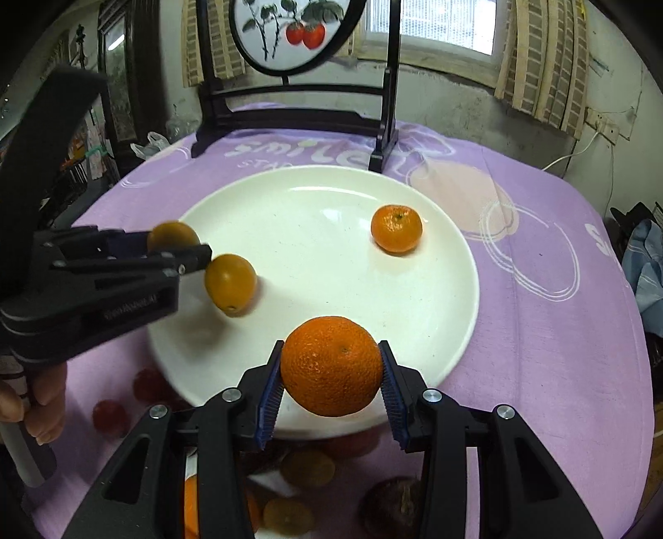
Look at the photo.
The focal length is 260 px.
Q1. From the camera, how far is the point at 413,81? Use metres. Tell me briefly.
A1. From the lens, the point at 413,81 is about 0.675 metres away.

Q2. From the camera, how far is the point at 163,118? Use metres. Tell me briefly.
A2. From the lens, the point at 163,118 is about 1.026 metres away.

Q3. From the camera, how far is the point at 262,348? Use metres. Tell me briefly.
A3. From the lens, the point at 262,348 is about 0.160 metres away.

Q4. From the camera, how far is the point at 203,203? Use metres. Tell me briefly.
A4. From the lens, the point at 203,203 is about 0.222 metres away.

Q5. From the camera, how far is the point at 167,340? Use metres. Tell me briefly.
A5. From the lens, the point at 167,340 is about 0.141 metres away.

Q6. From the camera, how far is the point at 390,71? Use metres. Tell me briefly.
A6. From the lens, the point at 390,71 is about 0.244 metres away.

